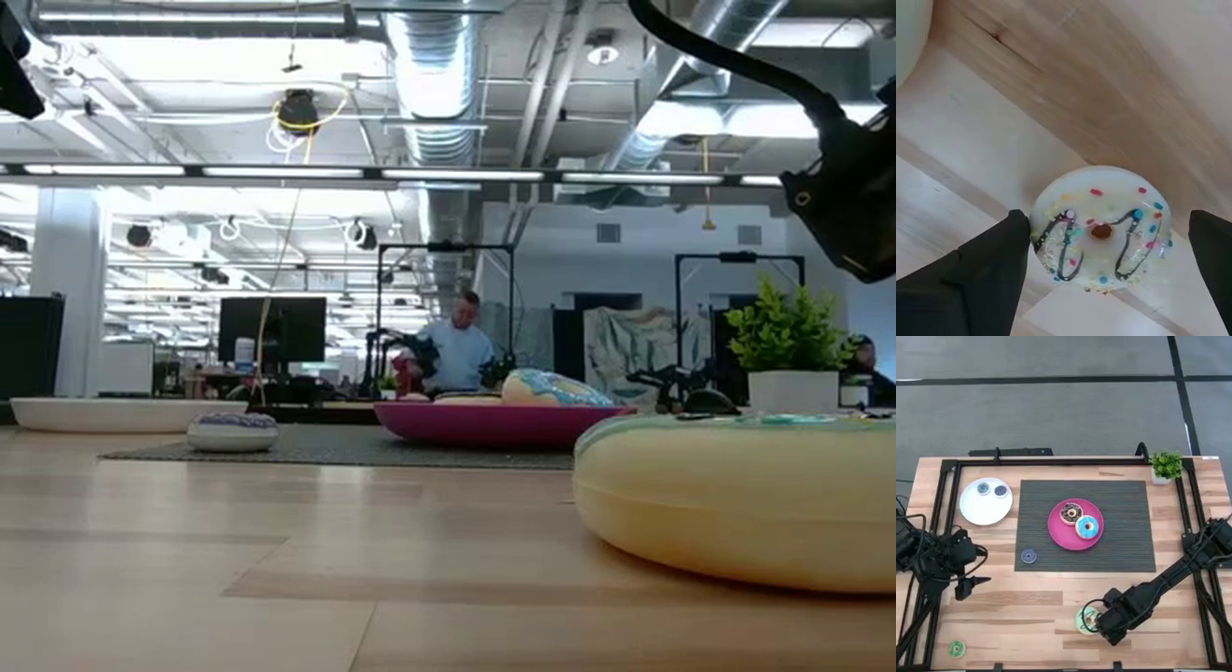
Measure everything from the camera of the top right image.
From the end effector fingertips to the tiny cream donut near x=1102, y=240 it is 0.3 inches.
